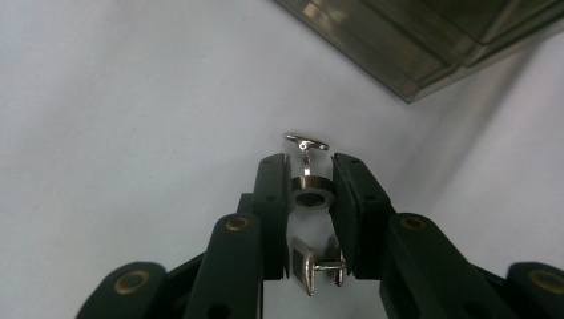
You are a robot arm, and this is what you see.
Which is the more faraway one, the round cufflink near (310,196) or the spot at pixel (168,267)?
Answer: The spot at pixel (168,267).
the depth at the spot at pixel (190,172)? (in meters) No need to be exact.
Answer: 0.11 m.
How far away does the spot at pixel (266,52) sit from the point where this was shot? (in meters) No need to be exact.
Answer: 0.11 m.
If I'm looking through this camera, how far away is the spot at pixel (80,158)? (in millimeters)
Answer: 111 mm.
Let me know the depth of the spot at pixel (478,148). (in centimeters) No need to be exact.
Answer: 12 cm.
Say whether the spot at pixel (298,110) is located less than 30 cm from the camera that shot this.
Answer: Yes.
